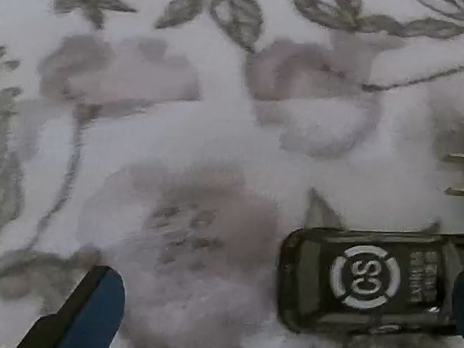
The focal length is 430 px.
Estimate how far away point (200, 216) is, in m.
0.141
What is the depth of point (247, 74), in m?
0.162
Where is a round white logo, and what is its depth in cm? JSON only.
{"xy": [363, 276], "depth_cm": 11.3}
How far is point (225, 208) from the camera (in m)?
0.142
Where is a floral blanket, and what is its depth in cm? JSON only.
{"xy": [152, 22], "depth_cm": 16.9}
